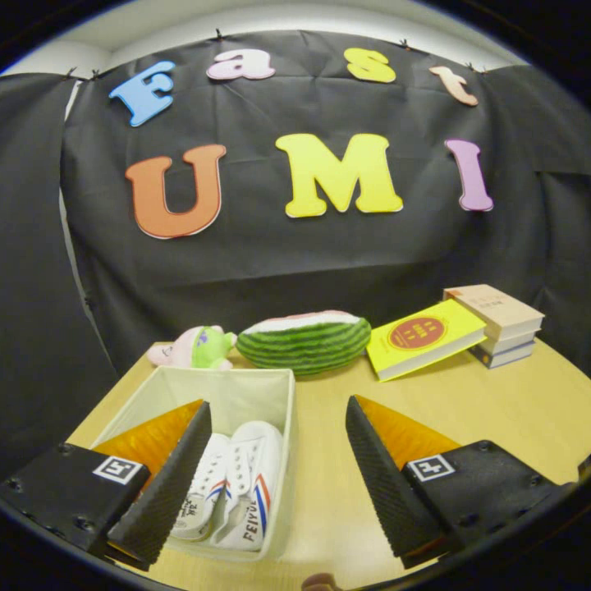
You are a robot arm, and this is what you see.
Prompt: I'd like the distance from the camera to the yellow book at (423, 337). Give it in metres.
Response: 0.524 metres

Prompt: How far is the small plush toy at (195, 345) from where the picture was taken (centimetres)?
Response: 54.4 centimetres

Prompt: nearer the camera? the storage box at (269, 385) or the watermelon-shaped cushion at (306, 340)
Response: the storage box

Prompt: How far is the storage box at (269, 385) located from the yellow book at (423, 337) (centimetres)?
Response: 39.3 centimetres

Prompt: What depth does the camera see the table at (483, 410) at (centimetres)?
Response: 34.4 centimetres

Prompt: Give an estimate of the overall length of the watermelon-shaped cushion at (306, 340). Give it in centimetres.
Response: 28.4 centimetres

